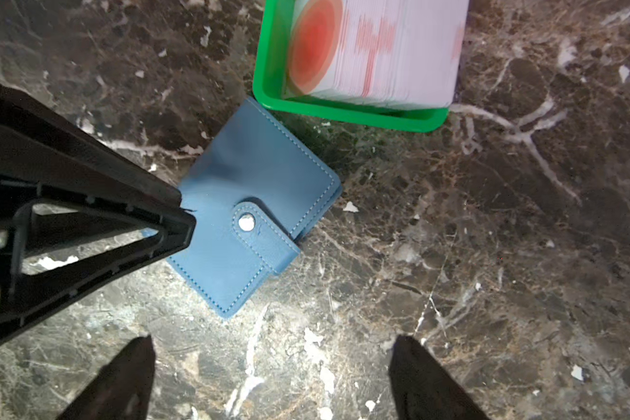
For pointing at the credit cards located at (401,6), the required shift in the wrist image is up.
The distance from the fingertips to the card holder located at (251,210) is 98 mm.
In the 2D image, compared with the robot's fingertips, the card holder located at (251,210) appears higher.
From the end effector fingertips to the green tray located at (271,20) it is 142 mm.
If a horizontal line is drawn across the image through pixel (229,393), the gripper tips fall above it.
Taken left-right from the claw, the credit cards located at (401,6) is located 61 mm to the right.
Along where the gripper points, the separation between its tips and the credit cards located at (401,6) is 106 mm.
